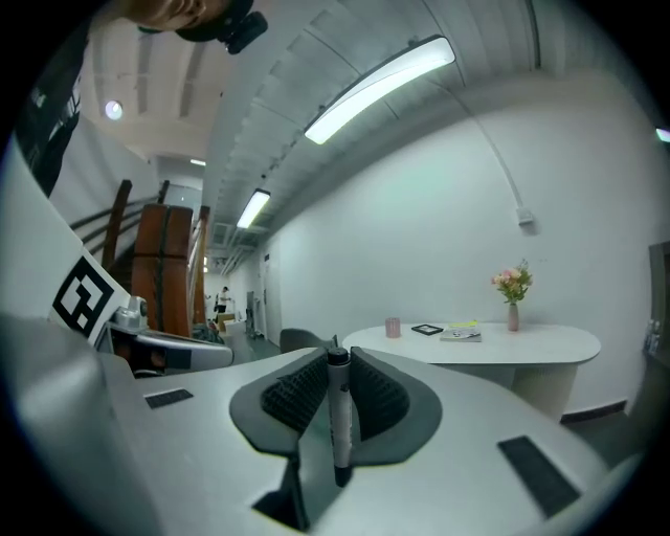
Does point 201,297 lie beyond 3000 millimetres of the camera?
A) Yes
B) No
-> B
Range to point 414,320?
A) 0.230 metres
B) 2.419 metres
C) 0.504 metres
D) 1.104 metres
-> D
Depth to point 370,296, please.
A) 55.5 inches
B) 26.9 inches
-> A
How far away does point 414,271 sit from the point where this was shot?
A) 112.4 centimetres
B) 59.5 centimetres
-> A
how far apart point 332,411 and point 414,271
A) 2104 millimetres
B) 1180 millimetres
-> B
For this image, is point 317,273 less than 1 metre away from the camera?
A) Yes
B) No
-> B
